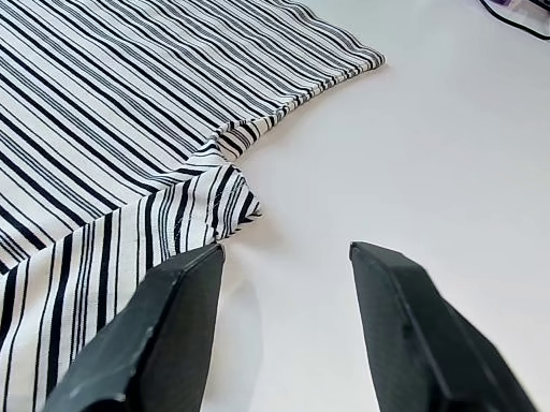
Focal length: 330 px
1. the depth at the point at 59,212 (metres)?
Looks like 0.176 m.
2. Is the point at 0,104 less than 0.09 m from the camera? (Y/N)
N
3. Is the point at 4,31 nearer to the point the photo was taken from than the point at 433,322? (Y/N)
N
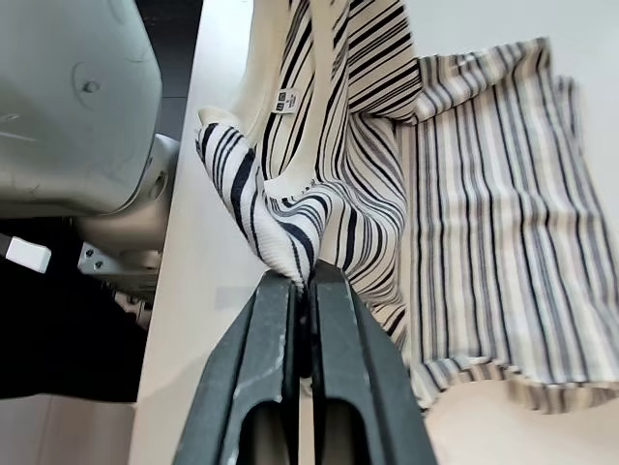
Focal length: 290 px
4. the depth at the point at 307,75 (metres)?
Looks like 0.144 m.
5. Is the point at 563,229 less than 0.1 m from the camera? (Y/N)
N
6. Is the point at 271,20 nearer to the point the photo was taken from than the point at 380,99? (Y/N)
Y
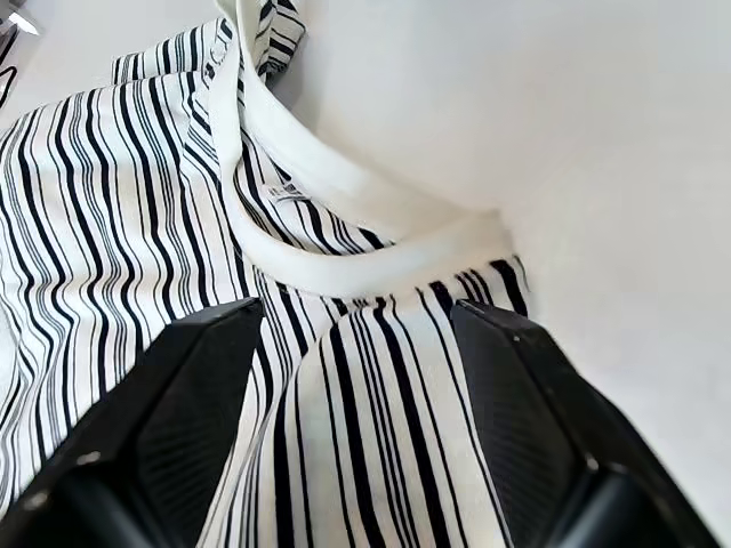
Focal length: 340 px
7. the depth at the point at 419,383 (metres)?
Looks like 0.114 m.
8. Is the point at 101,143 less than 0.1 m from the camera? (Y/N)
N
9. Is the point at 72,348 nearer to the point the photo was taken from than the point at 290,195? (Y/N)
N
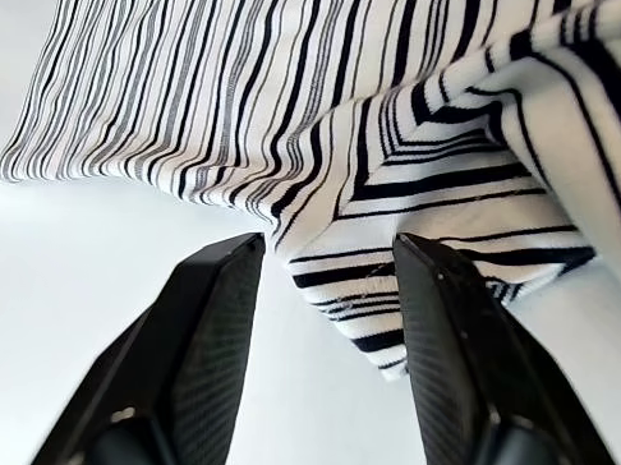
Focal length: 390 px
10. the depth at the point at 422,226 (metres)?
Looks like 0.101 m.
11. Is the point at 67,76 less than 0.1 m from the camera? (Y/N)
N
